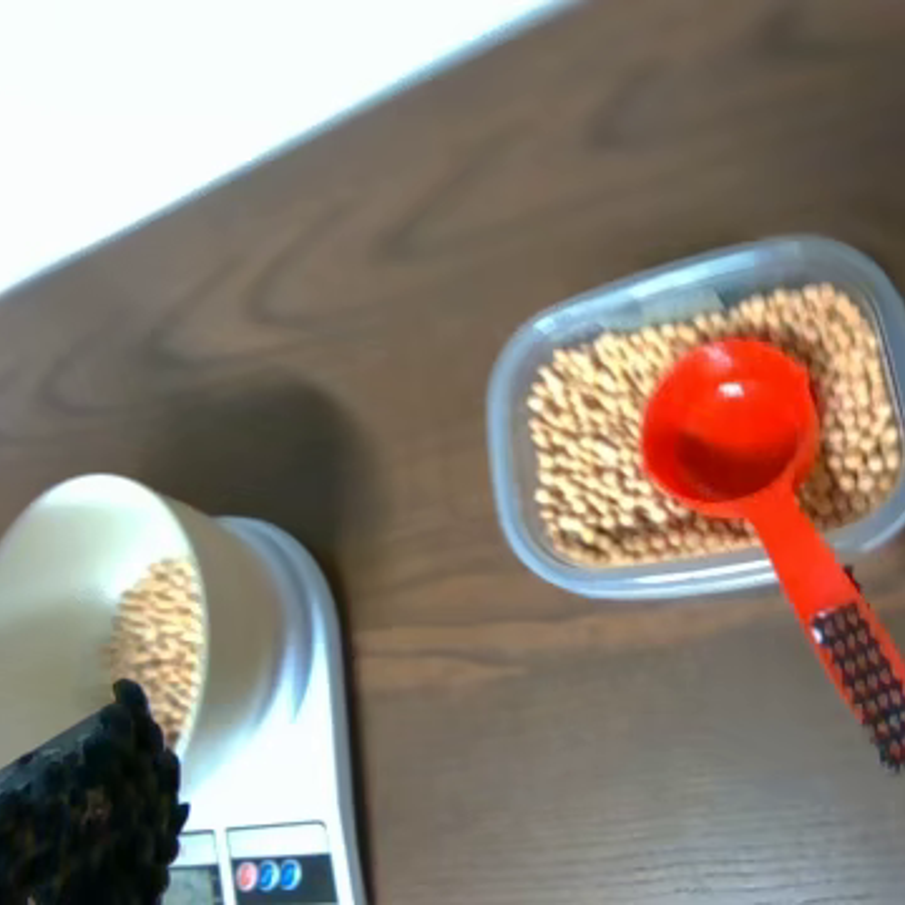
Say the depth of the red scoop. The distance between the lens and the red scoop is 30.9cm.
Say the depth of the white bowl near column 104, row 526. The distance between the lens and the white bowl near column 104, row 526 is 41.9cm.
Say the depth of the scale near column 270, row 830. The distance between the lens and the scale near column 270, row 830 is 40.2cm.
